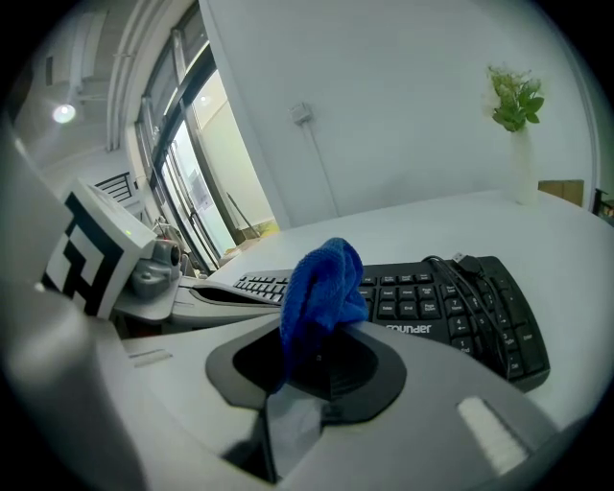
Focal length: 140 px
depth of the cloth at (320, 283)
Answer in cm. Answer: Roughly 7.5 centimetres from the viewpoint.
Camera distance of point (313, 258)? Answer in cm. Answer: 7.7 centimetres from the camera.
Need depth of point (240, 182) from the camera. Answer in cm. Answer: 125.9 centimetres, roughly.
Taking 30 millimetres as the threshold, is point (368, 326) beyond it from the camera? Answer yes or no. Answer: yes
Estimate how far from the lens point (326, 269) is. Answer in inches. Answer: Point (326, 269) sits about 3.0 inches away.
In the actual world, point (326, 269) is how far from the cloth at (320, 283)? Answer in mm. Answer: About 8 millimetres apart.
